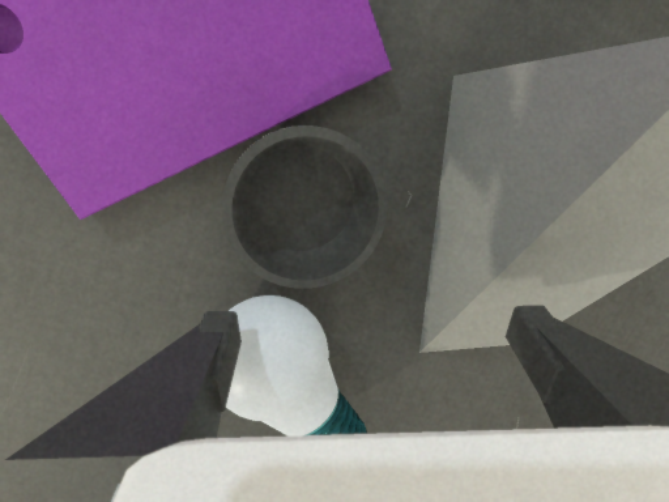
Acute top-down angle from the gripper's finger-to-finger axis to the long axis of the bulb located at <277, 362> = 60°
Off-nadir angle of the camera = 22°
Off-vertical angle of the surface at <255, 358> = 56°
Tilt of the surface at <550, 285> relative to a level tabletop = 38°
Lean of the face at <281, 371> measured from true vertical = 68°
